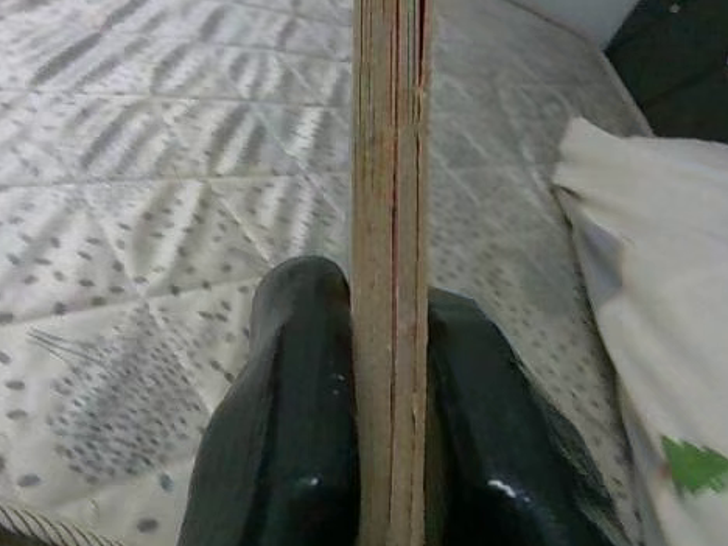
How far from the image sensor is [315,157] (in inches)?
22.27

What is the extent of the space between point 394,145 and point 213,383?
0.298 meters

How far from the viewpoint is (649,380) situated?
0.456m

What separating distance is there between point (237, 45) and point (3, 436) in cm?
48.8

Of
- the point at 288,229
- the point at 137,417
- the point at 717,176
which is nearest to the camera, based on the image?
the point at 137,417

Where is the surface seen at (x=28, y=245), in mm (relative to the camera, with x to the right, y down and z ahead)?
(-194, -16, 353)

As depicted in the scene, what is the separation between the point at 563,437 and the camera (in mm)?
63

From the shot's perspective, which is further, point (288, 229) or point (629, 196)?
point (629, 196)

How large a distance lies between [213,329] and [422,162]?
32.0cm

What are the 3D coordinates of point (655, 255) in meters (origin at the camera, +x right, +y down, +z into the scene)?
(0.241, -0.015, 0.537)

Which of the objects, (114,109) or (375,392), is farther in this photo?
(114,109)

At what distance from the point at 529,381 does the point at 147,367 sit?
0.989ft

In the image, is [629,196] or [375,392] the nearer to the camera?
[375,392]

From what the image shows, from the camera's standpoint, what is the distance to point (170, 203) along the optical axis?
43.3cm

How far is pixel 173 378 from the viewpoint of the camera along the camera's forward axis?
338 millimetres

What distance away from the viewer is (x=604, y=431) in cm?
49.3

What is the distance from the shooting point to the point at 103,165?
1.405 ft

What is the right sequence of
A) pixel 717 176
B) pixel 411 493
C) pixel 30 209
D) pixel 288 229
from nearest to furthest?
pixel 411 493 → pixel 30 209 → pixel 288 229 → pixel 717 176

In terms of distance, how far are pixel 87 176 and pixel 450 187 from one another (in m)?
0.363

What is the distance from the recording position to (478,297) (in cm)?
53.5

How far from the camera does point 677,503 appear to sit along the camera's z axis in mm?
391

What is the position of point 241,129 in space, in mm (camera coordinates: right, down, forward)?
(-107, -125, 542)

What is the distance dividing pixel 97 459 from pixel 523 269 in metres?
0.429
